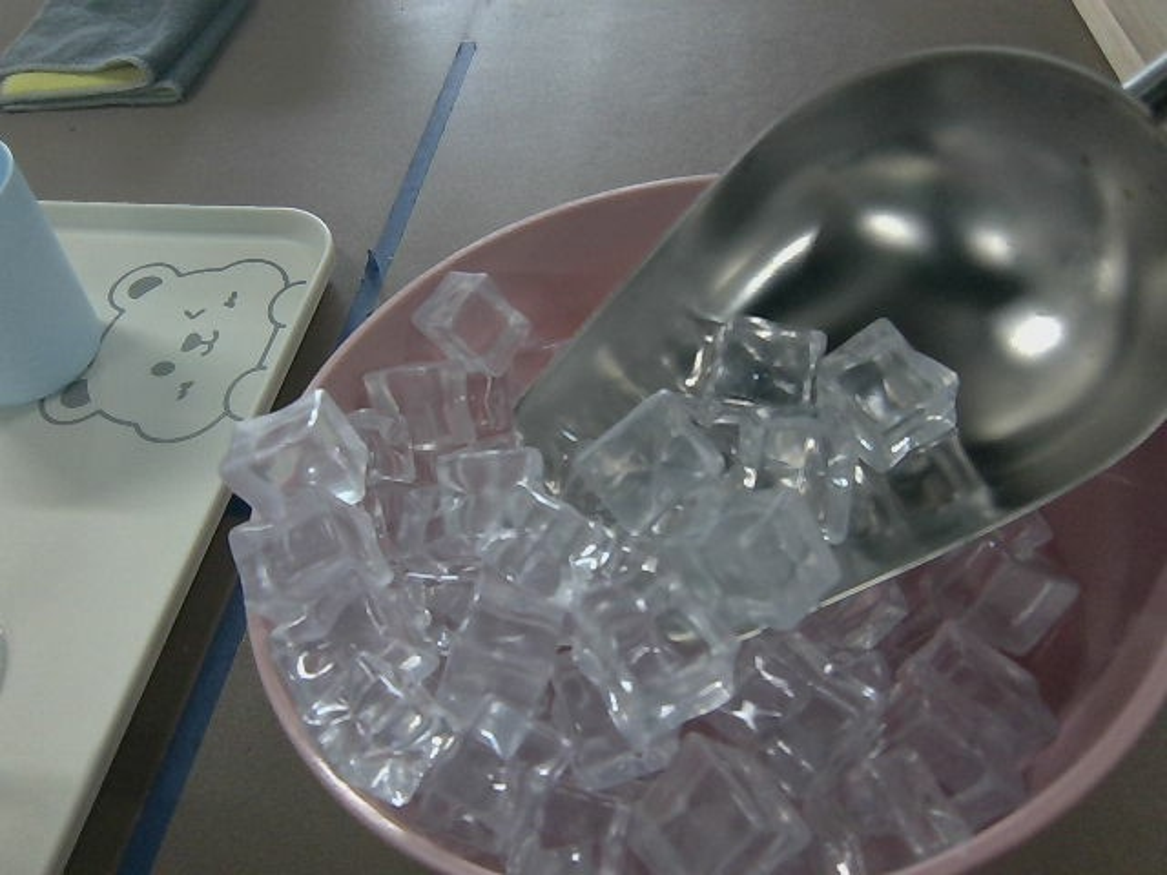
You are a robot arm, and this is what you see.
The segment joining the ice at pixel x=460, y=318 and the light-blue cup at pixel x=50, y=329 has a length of 19.6 cm.
